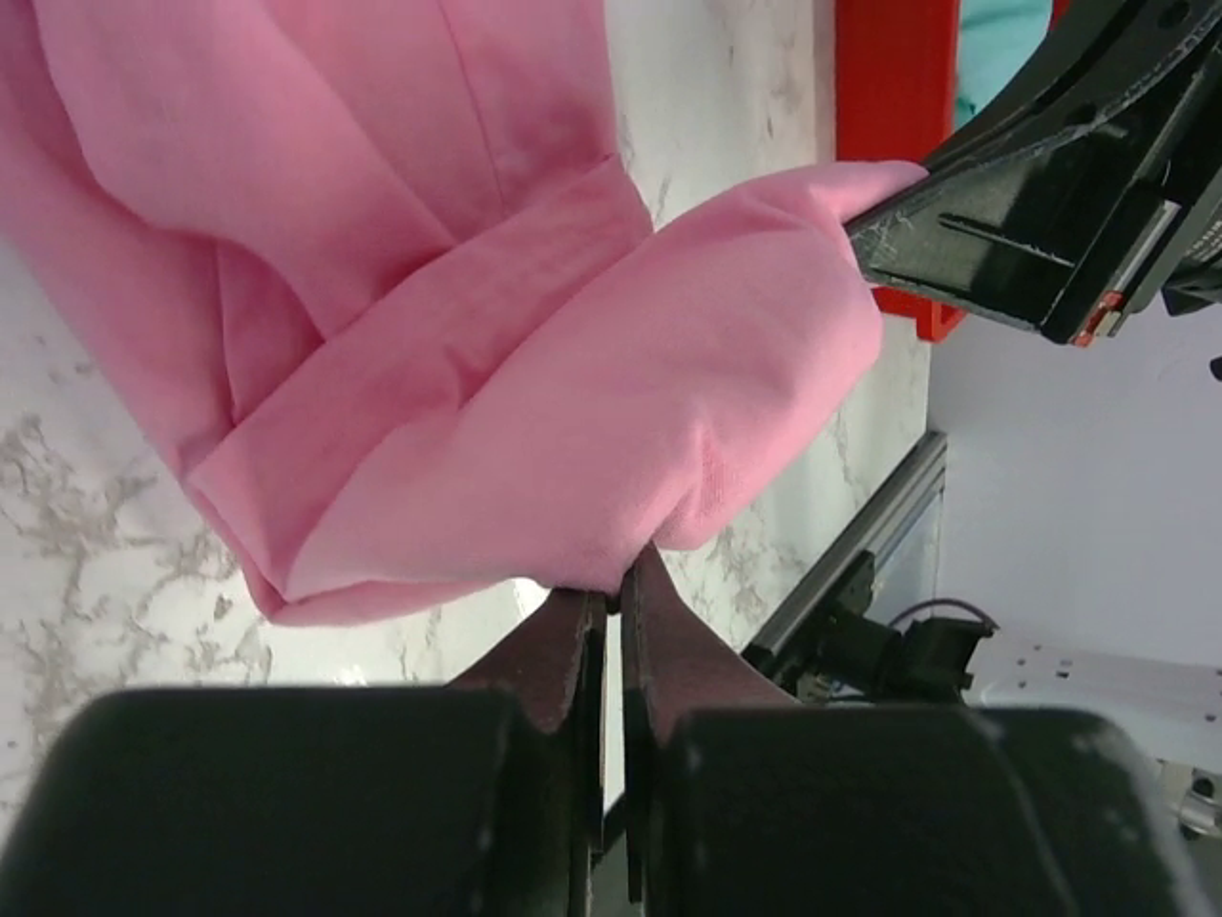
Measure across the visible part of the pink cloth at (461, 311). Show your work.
True span ≈ 21.0 cm
Edge pixels: (62, 311), (875, 311)
Span in the image = 875 - 62 = 813 px
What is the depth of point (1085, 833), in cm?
3.0
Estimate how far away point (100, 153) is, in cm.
18.4
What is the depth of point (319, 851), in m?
0.03
